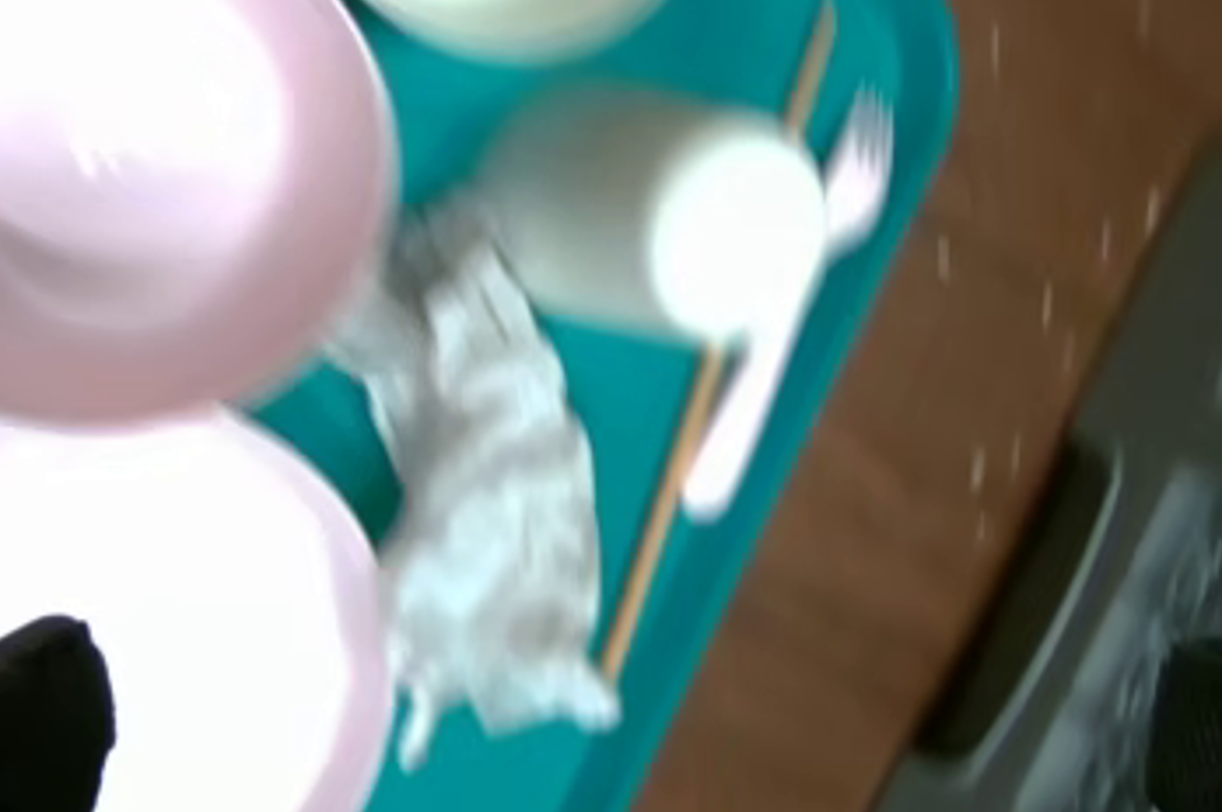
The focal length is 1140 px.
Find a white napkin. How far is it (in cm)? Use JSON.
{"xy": [446, 348], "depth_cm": 30.5}
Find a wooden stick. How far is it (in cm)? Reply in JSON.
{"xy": [828, 22], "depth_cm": 38.9}
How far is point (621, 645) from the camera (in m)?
0.389
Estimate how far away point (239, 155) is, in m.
0.287
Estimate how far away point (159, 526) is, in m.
0.303
